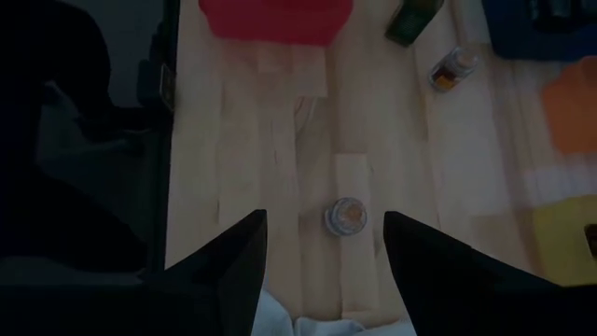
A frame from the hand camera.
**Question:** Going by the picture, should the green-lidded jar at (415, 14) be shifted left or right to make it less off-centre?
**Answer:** left

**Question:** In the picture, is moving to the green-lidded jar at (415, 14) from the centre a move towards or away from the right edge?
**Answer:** towards

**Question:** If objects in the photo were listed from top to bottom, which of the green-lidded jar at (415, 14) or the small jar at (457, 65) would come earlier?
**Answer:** the green-lidded jar

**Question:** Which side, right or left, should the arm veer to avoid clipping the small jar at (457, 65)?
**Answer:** left

